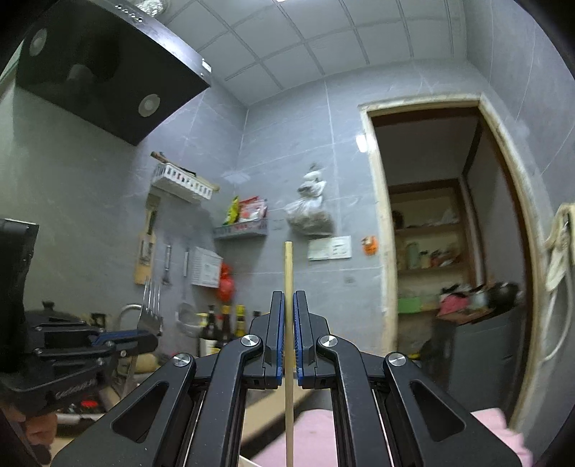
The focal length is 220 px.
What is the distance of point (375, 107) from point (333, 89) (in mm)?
308

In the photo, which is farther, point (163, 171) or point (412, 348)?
point (412, 348)

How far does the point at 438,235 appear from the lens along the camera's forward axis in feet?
5.732

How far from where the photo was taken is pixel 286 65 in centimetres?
103.5

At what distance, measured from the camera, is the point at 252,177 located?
1167 mm

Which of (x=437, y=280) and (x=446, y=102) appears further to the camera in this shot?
(x=437, y=280)

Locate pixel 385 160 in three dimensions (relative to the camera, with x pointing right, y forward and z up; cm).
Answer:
(94.9, 185.6, 75.5)

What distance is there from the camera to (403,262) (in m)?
1.860

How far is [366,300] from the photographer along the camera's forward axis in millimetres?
751

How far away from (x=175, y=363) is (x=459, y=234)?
2309 millimetres

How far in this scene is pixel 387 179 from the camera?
199.1cm

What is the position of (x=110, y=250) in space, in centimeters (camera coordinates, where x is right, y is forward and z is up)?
(-60.2, 58.5, -3.6)

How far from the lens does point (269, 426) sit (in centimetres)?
38.1

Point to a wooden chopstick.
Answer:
[288,272]

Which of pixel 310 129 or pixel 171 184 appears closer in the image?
pixel 171 184

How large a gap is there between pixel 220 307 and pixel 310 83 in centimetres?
142.4

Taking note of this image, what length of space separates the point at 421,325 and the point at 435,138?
5.374 ft

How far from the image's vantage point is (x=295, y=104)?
116.2 centimetres
